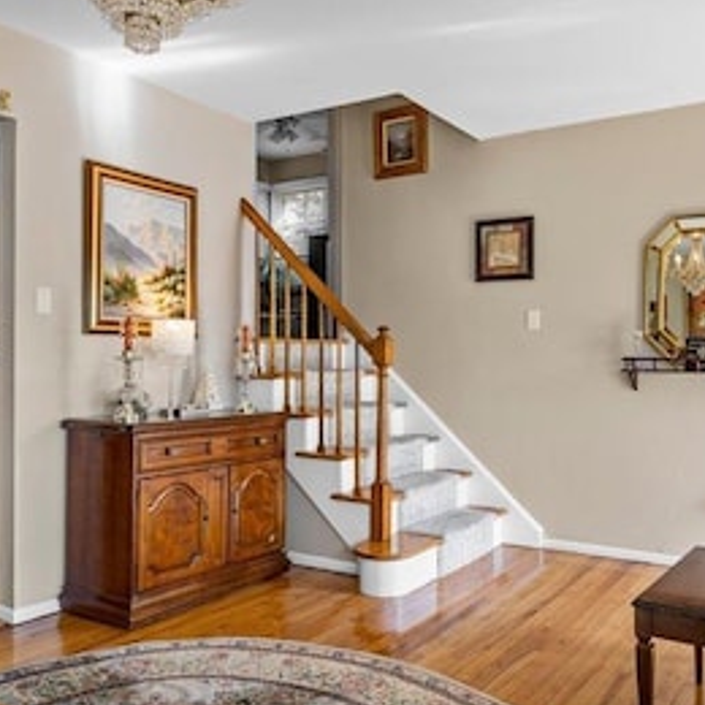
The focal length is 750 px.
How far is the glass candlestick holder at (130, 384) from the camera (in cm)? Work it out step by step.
Endpoints: (135, 352), (125, 424)
Physical span ~ 33.4 cm
Apparent span = sqrt((135 - 125)**2 + (424 - 352)**2) = 73 px
Depth = focal length * physical span / apparent span = 750 * 33.4 / 73 = 343.2 cm
